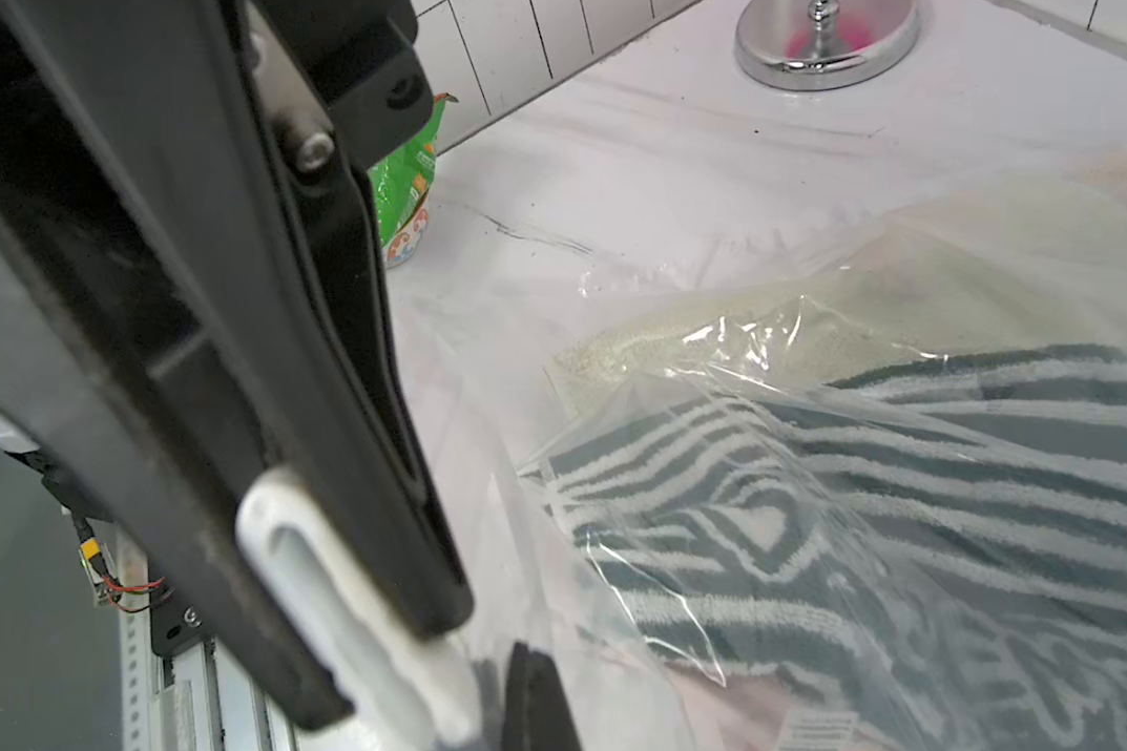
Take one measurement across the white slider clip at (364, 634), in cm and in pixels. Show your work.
Actual span: about 3.3 cm
Edge pixels: (242, 501), (465, 743)
Span in the image = sqrt((465 - 242)^2 + (743 - 501)^2) = 329 px
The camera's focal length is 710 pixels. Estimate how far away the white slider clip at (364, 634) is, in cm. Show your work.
Depth = focal length * actual span / span in the image = 710 * 3.3 / 329 = 7.1 cm
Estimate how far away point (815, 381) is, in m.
0.45
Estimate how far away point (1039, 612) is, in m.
0.34
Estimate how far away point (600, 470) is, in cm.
45.6
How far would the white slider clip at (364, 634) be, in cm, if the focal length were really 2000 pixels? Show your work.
Depth = focal length * actual span / span in the image = 2000 * 3.3 / 329 = 20.1 cm
